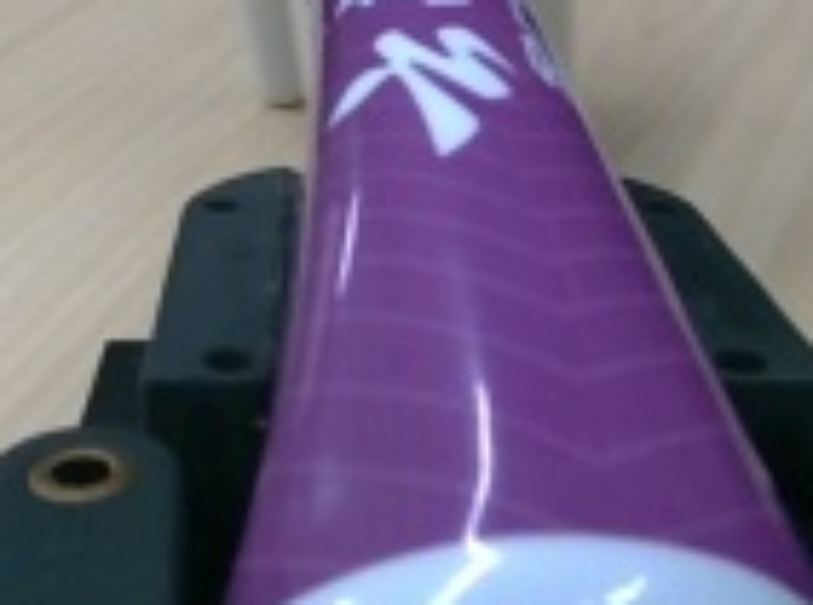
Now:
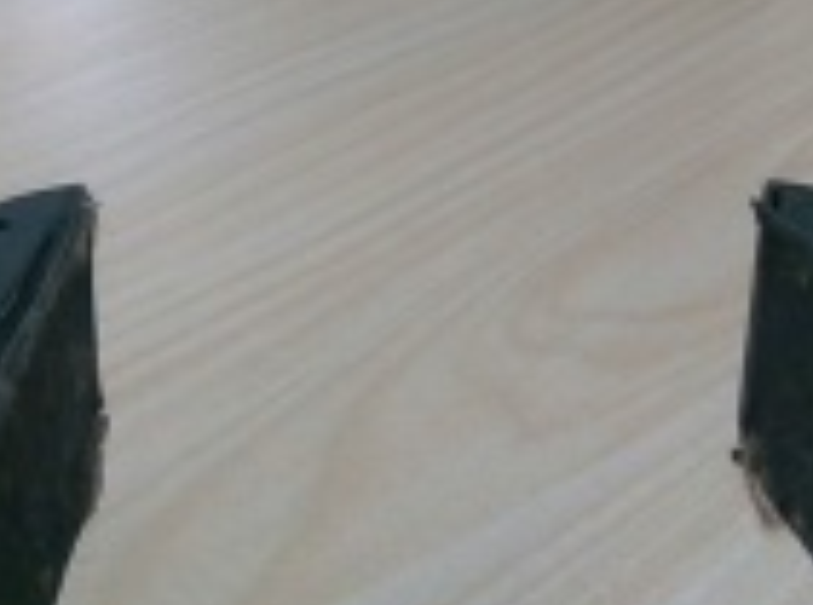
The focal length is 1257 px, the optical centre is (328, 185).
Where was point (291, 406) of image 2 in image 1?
out of view
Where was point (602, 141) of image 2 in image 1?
hidden
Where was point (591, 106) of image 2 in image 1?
hidden
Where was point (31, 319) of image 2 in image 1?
on the gripper
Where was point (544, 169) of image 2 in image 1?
out of view
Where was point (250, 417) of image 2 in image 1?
out of view
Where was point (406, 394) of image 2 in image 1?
out of view
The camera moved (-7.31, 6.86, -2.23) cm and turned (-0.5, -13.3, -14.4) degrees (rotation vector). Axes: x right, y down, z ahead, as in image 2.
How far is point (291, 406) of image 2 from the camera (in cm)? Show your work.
Same point in image 1: out of view, so can't triangulate
Depth ~ 20.1 cm
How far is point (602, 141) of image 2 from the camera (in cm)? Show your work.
Same point in image 1: hidden, so can't triangulate
Depth ~ 27.7 cm
